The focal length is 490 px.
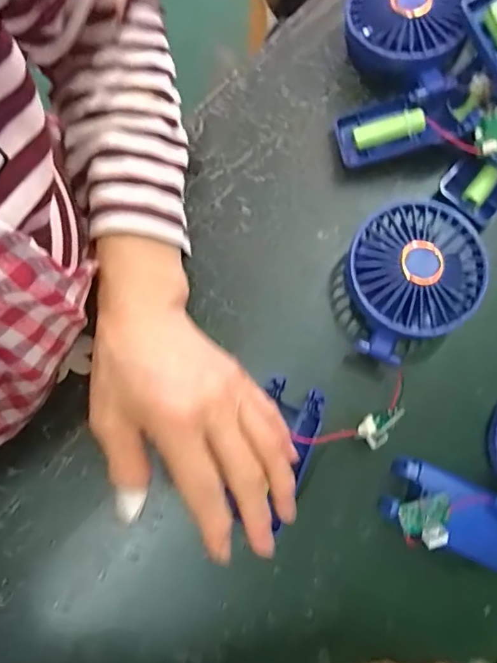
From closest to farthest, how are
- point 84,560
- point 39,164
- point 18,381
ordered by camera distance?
point 39,164 < point 18,381 < point 84,560

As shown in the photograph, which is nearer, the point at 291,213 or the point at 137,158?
the point at 137,158

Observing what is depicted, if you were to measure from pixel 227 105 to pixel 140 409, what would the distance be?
0.810ft

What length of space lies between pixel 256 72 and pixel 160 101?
12.0 cm

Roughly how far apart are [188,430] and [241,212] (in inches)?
6.99

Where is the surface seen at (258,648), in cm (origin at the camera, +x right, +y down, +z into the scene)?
(0.7, 19.5, 30.8)

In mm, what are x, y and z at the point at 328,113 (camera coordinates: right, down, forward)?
(61, -166, 367)

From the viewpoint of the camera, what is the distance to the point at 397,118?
0.34m

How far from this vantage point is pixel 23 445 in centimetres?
33.2

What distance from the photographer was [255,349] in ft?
1.10

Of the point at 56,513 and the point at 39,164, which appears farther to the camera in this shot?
the point at 56,513

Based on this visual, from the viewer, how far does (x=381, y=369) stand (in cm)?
33.9

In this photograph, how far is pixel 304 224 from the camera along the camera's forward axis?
0.35 meters

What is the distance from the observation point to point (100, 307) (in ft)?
0.88

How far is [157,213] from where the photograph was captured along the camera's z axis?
0.924ft

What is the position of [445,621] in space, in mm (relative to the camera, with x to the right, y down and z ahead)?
(124, 182, 306)

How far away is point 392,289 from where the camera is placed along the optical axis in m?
0.30

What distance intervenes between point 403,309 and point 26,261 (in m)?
0.21

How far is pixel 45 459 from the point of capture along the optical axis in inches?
13.03

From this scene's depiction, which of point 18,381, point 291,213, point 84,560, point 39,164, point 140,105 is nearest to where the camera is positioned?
point 39,164

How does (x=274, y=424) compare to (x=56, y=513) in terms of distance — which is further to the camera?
(x=56, y=513)

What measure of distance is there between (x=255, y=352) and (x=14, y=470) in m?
0.17

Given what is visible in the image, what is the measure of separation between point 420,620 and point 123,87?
0.37 metres
